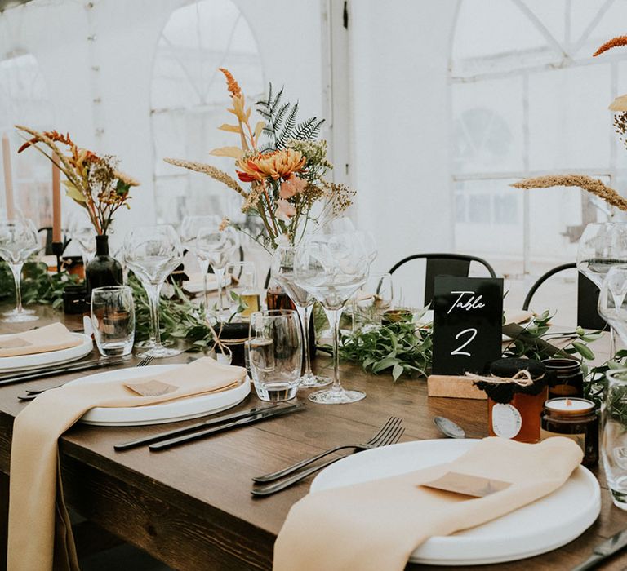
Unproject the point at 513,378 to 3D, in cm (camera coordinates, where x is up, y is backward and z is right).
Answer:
(-12, -102, 27)

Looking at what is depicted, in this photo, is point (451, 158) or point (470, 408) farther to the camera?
point (451, 158)

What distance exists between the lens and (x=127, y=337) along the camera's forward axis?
1753 mm

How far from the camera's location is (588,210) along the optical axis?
427 cm

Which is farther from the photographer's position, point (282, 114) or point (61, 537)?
point (282, 114)

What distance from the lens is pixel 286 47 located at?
16.9 feet

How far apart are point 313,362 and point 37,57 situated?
21.3ft

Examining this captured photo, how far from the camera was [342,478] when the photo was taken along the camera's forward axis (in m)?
0.90

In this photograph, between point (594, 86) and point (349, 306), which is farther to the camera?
point (594, 86)

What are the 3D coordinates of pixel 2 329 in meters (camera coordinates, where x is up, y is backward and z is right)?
(-0.13, -2.23, -0.91)

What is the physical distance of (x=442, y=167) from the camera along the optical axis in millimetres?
4664

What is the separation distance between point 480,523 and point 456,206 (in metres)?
4.10

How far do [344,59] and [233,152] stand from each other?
347 centimetres

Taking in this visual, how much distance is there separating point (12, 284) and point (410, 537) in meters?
2.48

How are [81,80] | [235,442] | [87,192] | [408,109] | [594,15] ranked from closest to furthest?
[235,442] < [87,192] < [594,15] < [408,109] < [81,80]

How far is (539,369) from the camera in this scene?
3.39 feet

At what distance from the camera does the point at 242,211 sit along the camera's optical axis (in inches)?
62.0

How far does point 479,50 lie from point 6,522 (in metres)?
3.65

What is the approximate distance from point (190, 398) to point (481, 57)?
373 centimetres

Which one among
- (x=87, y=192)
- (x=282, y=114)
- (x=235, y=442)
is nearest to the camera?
(x=235, y=442)

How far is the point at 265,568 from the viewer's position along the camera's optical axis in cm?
85

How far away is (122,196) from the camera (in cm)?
227

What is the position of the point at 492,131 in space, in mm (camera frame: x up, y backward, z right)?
(907, -4508, 1056)
